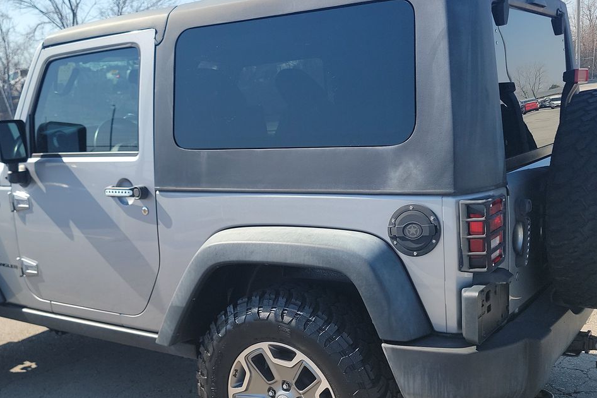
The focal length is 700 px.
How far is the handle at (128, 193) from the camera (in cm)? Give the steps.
Edges: (104, 191), (145, 193)
Physical span ≈ 16.0 cm
Span in the image = √((145 − 104)² + (193 − 191)²) = 41 px
Depth = focal length × physical span ÷ span in the image = 700 × 16.0 ÷ 41 = 273.2 cm
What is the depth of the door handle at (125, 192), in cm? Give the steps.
Edges: (104, 191), (145, 192)
Physical span ≈ 16.0 cm
Span in the image = √((145 − 104)² + (192 − 191)²) = 41 px
Depth = focal length × physical span ÷ span in the image = 700 × 16.0 ÷ 41 = 273.2 cm
